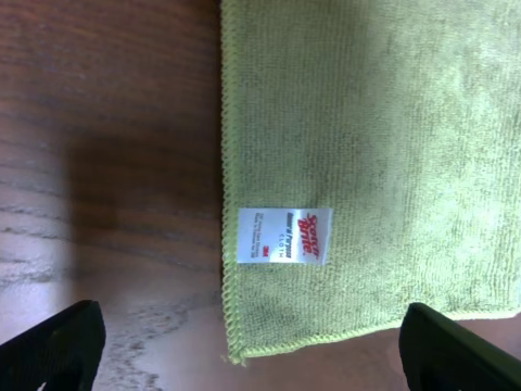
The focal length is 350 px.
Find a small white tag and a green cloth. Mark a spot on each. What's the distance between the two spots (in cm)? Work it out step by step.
Small white tag: at (283, 235), depth ≈ 13.6 cm
Green cloth: at (409, 104), depth ≈ 14.5 cm
Difference across the image ≈ 7.5 cm
Depth difference = 14.5 - 13.6 = 0.9 cm
Straight-line distance = √(difference across the image² + depth difference²) = √(7.5² + 0.9²) = 7.6 cm
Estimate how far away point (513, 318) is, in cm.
18.2
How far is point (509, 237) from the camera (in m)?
0.163
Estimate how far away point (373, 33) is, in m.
0.136
